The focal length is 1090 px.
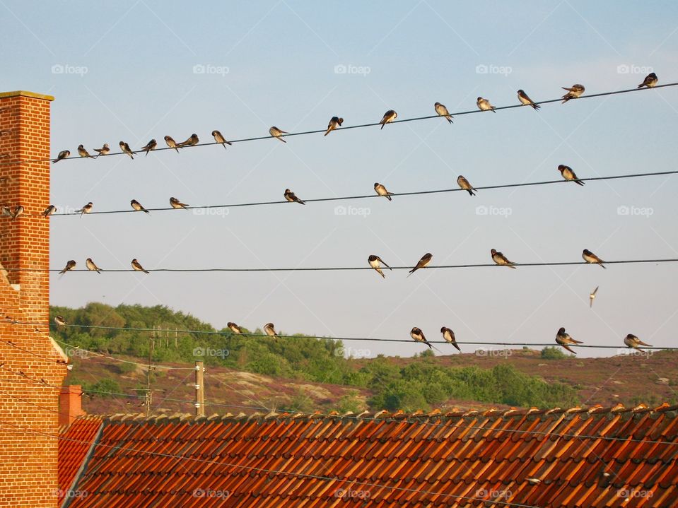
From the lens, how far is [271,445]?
64.5 ft

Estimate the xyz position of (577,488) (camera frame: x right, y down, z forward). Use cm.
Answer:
(333, 329, 1527)

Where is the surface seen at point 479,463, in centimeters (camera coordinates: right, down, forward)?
(216, 323, 1677)

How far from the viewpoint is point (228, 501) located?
60.6 ft

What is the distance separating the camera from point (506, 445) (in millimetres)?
16907

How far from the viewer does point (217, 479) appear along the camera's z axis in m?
19.3

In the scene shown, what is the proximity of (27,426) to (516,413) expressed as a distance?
855cm

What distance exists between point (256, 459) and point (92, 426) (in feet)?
19.4

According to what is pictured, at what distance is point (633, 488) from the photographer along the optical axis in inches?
580

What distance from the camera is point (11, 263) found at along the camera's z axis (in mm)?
19873

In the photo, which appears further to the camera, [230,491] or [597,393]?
[597,393]

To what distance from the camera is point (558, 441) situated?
53.9 feet

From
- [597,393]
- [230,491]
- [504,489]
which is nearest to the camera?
[504,489]

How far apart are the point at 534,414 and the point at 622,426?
5.09ft

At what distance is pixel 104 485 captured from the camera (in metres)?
20.7

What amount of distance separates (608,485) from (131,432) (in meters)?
10.7

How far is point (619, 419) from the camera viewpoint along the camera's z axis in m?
16.3

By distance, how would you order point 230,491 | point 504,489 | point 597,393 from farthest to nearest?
1. point 597,393
2. point 230,491
3. point 504,489

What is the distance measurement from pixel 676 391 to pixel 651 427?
65.6 m

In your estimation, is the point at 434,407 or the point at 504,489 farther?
the point at 434,407

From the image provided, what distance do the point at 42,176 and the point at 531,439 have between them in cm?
1016

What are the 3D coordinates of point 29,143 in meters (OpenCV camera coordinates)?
(-5.75, -2.06, 20.25)

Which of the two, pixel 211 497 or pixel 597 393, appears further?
pixel 597 393
